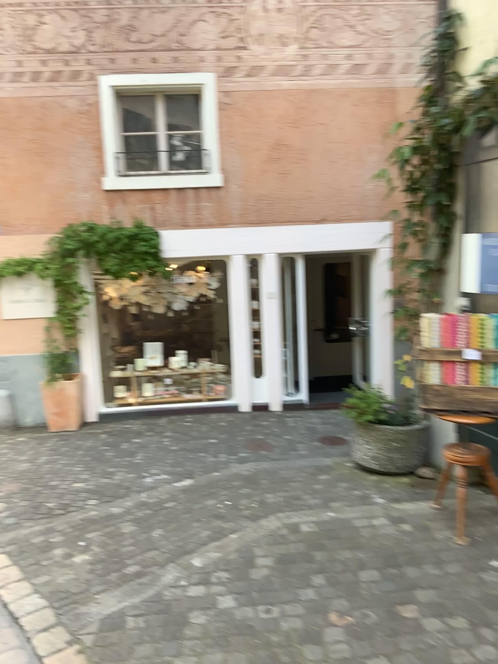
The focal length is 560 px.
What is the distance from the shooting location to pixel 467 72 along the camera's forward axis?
4.10 m

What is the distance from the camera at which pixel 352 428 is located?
186 inches

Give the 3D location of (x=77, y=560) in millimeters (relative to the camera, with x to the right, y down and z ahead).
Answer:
(-993, 1328, 3201)

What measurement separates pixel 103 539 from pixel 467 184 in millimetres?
3549

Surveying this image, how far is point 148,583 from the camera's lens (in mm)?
2834

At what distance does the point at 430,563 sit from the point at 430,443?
172 cm

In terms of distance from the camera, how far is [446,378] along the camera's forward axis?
3.04 metres

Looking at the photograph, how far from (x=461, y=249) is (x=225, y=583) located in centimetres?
294

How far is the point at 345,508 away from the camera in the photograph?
3.65m

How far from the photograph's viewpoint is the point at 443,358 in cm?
305

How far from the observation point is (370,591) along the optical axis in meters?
2.62

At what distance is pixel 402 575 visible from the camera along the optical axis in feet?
8.93

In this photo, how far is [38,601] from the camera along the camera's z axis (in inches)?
109

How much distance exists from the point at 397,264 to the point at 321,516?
2.43m

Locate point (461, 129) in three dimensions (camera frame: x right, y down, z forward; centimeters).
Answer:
(157, -149, 412)

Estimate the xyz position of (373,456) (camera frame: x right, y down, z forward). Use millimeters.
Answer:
(1017, 1041, 4570)

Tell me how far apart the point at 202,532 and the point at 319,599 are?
1.06 meters
